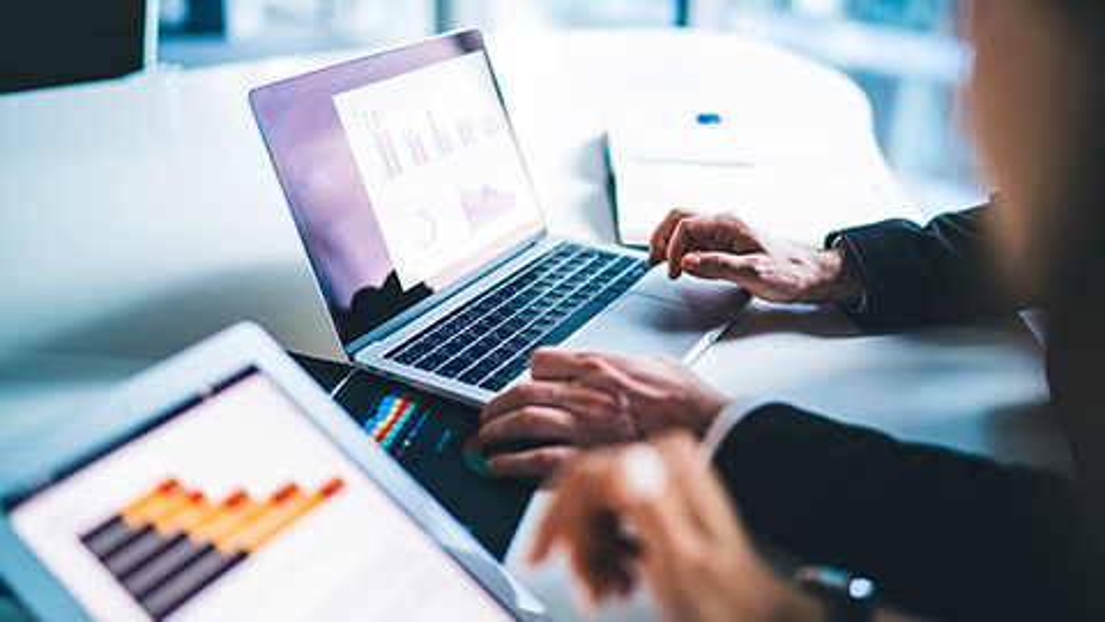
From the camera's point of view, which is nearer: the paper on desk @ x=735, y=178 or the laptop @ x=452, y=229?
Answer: laptop
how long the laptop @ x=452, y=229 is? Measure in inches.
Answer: 13.3
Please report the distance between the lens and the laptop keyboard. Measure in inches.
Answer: 33.6
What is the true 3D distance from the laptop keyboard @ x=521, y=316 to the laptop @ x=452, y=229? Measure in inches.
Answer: 3.4
